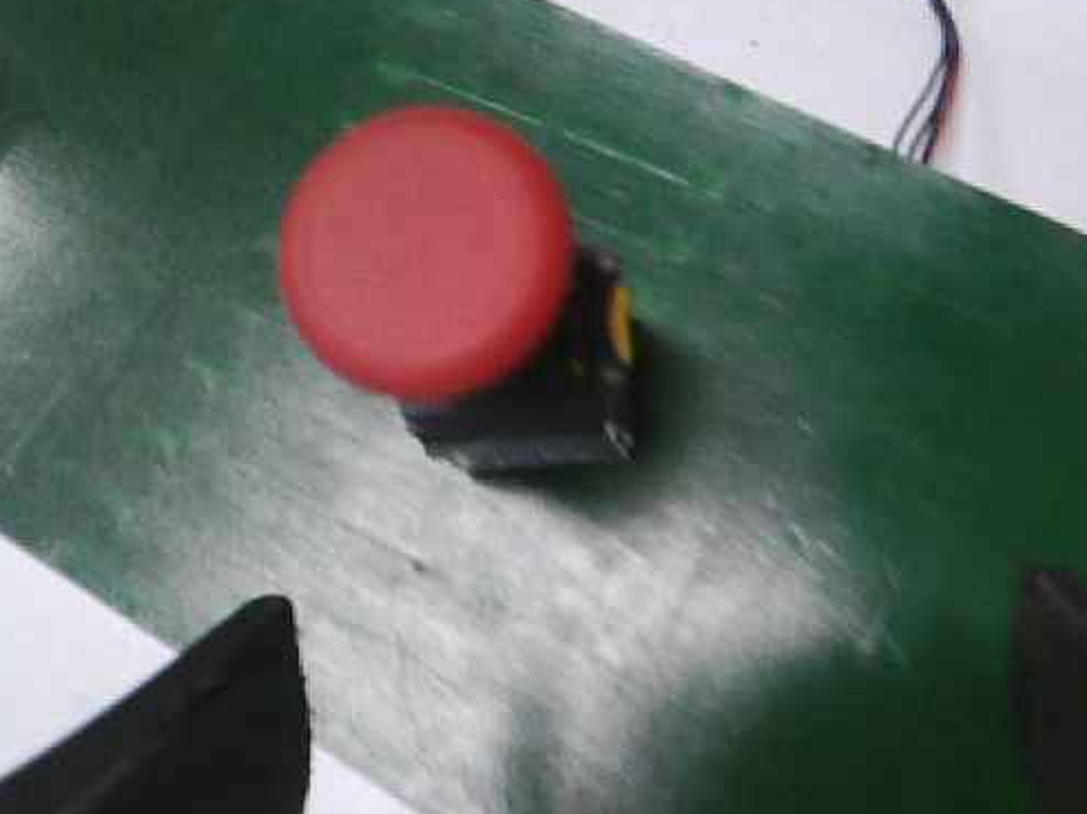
- How wide is the red button at (423, 237) where the fingers would close on it? Give it in centimetres. Number only.
= 3.8
- camera to the red button at (423, 237) distance pls
Give it in centimetres. Number only.
= 13.6
